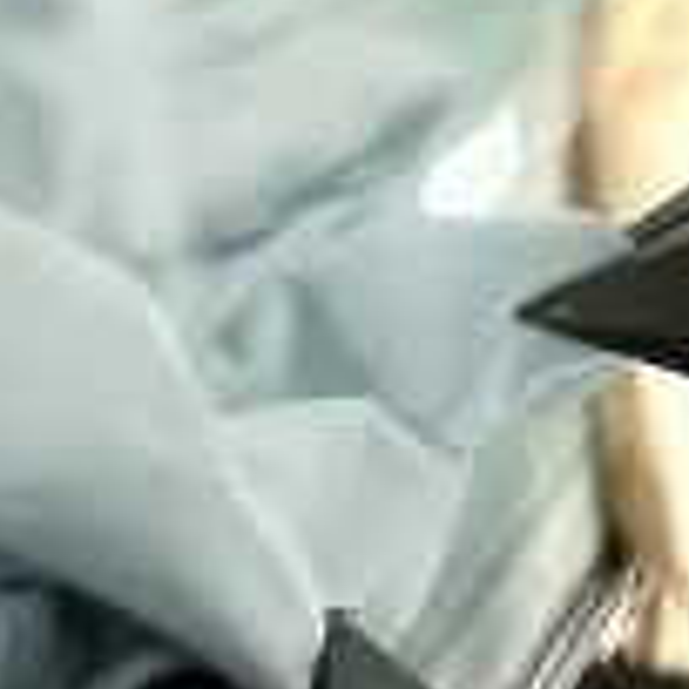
closer one (point x=489, y=543, point x=158, y=246) - Point x=158, y=246.
distance camera to point x=131, y=206 - 0.396 m.
point x=482, y=651 depth estimate - 0.634 m.
lens-to-point x=70, y=192 distance - 0.375 m.
distance from camera to point x=678, y=97 - 0.723 m.
point x=273, y=43 camera range - 0.456 m.
Distance (point x=489, y=543, point x=70, y=192) - 0.312 m.
